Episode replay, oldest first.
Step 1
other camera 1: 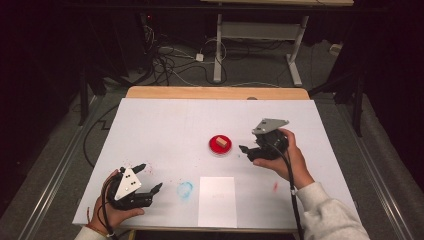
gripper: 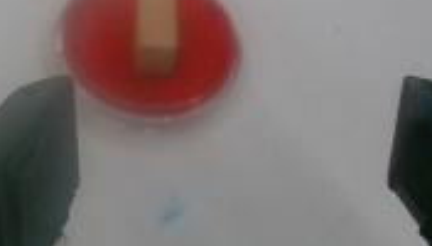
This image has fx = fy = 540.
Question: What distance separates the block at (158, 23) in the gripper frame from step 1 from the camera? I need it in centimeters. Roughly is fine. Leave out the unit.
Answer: 20

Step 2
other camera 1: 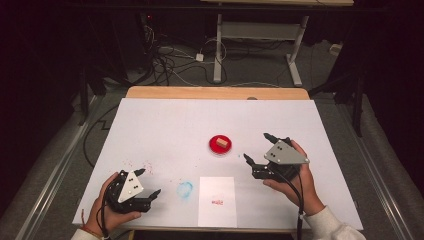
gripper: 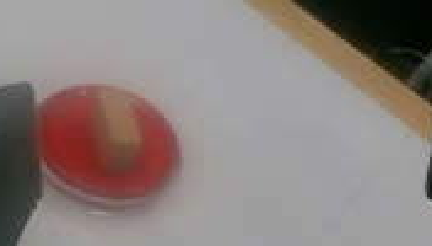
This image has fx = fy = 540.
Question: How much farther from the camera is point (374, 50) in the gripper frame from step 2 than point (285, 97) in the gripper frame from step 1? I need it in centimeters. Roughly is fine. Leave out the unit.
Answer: 158

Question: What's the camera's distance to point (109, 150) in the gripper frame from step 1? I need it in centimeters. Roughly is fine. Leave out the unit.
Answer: 22

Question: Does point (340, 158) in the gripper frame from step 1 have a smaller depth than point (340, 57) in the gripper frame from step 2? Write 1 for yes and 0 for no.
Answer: 1

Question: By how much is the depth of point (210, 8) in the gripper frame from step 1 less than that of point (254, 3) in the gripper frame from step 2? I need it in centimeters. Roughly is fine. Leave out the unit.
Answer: 27

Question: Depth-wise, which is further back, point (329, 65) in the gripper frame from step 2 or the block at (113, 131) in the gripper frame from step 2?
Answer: point (329, 65) in the gripper frame from step 2

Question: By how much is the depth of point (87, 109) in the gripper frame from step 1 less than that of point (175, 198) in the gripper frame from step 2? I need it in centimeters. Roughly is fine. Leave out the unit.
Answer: 6

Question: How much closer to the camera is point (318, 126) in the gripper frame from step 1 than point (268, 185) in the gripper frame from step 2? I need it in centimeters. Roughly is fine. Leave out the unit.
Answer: 7

